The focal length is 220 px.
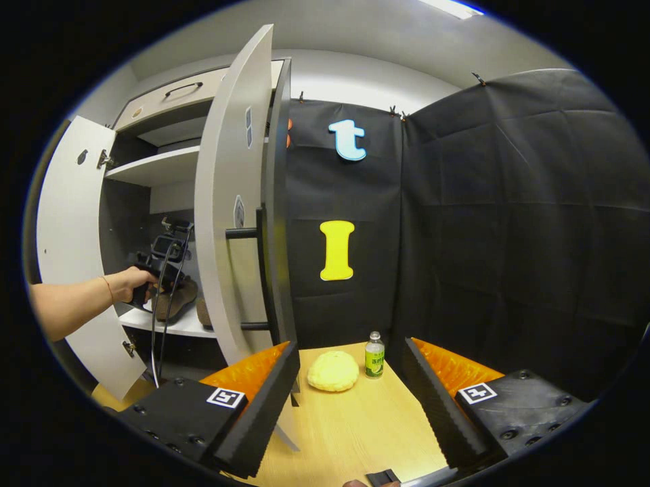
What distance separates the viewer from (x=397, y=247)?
1.222 metres

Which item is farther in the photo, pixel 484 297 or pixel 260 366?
pixel 484 297

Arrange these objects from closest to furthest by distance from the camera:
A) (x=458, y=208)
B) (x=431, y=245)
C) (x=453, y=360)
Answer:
(x=453, y=360) < (x=458, y=208) < (x=431, y=245)

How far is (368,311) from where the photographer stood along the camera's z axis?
1214 mm

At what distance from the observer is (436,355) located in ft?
0.311

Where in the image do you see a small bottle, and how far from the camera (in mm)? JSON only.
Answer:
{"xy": [375, 355], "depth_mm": 645}

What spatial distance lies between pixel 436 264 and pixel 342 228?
528mm

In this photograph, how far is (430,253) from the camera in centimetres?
100.7

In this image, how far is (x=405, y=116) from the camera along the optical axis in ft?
3.804

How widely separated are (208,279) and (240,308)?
0.217 feet

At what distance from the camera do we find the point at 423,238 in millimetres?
1051

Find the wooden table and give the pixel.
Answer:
(352, 419)

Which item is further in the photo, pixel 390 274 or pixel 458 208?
pixel 390 274

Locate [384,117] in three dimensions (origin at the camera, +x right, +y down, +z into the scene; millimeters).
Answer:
(364, -939, 1152)

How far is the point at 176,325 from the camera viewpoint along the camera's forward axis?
1.353 feet

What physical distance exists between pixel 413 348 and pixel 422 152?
1.210 meters

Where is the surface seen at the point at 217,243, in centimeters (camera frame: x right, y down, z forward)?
(-8.5, 0.0, 15.6)

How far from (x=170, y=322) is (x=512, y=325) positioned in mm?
1096

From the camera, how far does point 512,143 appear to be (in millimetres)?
480
